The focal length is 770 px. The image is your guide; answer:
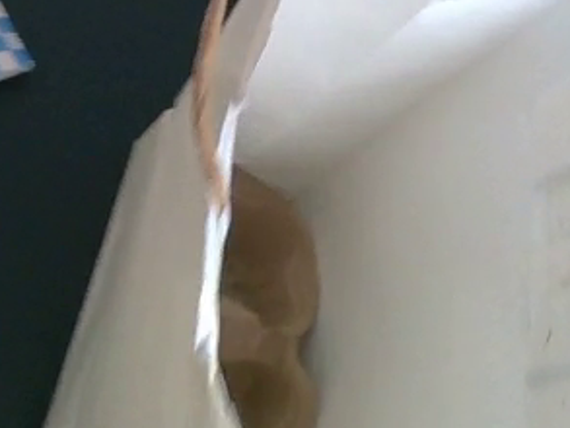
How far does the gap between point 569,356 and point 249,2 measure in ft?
0.494

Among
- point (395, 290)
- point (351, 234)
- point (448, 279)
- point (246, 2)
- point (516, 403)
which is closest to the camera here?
point (246, 2)

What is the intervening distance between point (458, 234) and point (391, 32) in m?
0.088

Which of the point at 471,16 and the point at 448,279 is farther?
the point at 448,279

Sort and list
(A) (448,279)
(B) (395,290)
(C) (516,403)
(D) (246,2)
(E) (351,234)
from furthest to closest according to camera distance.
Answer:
(E) (351,234), (B) (395,290), (A) (448,279), (C) (516,403), (D) (246,2)

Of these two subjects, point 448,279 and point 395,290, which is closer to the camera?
point 448,279

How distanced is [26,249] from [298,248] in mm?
149

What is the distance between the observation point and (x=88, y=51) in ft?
1.546

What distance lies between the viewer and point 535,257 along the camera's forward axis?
0.277m

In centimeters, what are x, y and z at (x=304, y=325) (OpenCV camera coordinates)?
(1.1, 5.9, 41.7)

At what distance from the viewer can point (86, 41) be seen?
472 mm

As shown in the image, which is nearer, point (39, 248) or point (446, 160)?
point (446, 160)

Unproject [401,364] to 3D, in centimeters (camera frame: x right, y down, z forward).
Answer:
(5.0, 6.4, 33.6)

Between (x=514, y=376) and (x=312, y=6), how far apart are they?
0.156 meters

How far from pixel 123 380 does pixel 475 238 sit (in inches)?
5.76

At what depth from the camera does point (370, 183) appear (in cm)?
38.9

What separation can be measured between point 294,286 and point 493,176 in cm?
15.5

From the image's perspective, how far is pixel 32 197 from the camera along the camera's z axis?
0.427 m

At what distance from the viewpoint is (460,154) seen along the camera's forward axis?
32.6 centimetres

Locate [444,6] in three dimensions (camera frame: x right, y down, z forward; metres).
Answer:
(0.061, -0.079, 0.284)

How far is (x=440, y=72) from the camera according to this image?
0.326 meters

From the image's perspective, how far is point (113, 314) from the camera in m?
0.343

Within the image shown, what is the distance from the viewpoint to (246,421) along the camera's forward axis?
0.405 m
